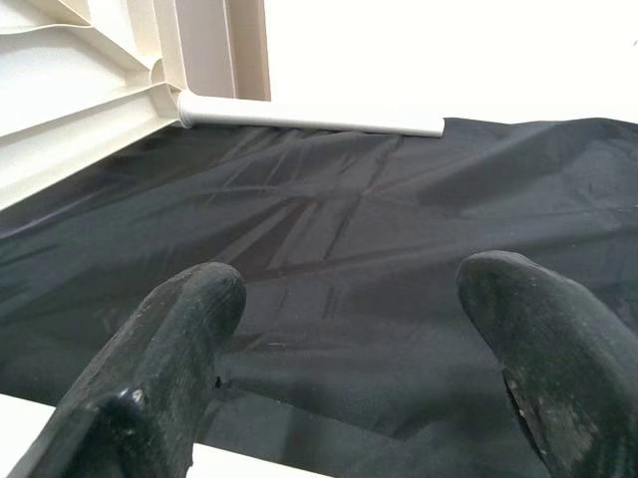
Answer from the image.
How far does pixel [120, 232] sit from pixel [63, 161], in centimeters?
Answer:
11.7 cm
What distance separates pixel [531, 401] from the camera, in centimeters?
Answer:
7.5 cm
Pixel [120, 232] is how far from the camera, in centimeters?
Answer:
32.6 cm
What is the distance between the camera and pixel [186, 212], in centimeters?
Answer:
35.3 cm
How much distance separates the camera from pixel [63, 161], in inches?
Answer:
14.9 in
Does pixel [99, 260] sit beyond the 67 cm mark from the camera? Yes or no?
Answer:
no
